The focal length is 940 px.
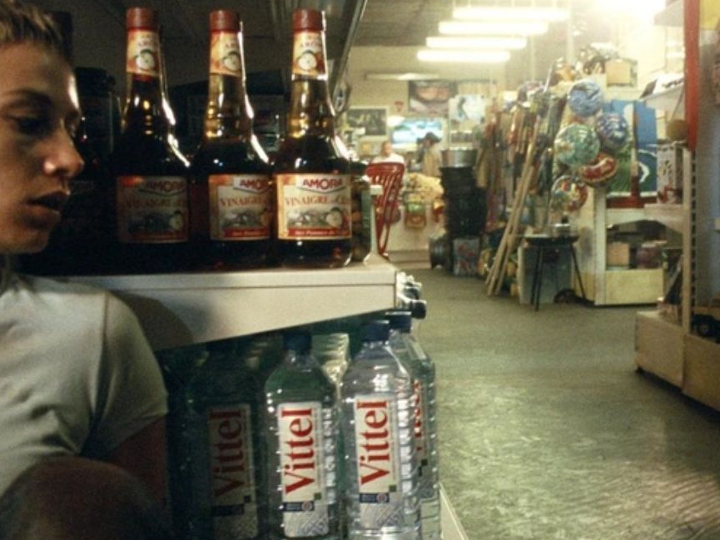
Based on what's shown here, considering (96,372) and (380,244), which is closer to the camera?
(96,372)

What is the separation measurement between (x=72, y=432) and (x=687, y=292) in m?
3.62

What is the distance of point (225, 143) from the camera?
1.29m

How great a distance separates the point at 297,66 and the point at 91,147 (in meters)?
0.32

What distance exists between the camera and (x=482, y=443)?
3.61 metres

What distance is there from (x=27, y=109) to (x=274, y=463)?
0.52m

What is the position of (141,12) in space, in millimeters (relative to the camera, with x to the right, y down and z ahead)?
(-278, -329, 1217)

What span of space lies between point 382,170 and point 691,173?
1.44 m

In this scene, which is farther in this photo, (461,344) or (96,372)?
(461,344)

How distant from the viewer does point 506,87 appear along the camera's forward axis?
53.4 ft

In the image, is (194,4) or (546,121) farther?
(546,121)

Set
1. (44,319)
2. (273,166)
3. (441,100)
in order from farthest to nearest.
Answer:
(441,100) → (273,166) → (44,319)

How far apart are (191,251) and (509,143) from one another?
8.70m

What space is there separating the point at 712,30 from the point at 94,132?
3.53m

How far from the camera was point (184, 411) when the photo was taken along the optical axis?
1309mm

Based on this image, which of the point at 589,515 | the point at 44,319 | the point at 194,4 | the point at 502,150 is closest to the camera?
the point at 44,319

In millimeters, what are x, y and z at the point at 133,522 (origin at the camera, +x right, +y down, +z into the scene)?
(-190, 213, 803)

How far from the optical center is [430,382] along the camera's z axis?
1.48 meters

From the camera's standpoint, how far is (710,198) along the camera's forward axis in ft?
13.7

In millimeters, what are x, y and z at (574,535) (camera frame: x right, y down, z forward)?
(610, 754, 2628)

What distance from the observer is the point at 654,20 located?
16.6 ft

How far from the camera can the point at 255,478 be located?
1.20 meters

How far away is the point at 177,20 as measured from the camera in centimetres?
215
